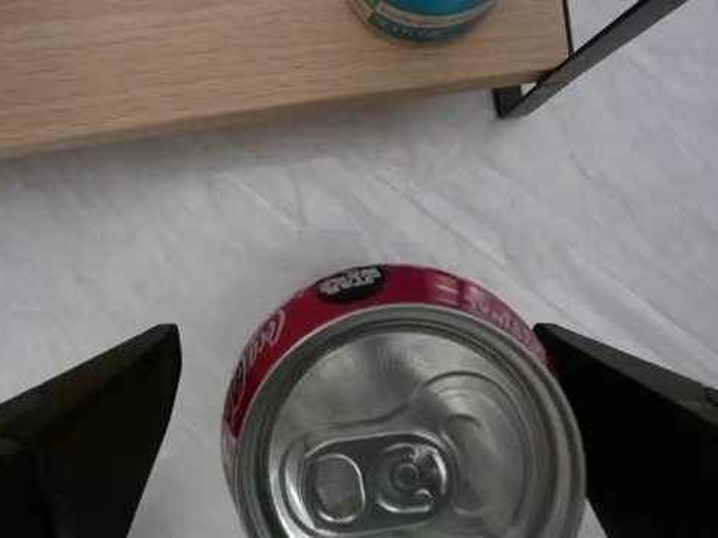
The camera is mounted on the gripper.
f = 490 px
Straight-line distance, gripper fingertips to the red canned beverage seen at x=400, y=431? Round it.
3 cm
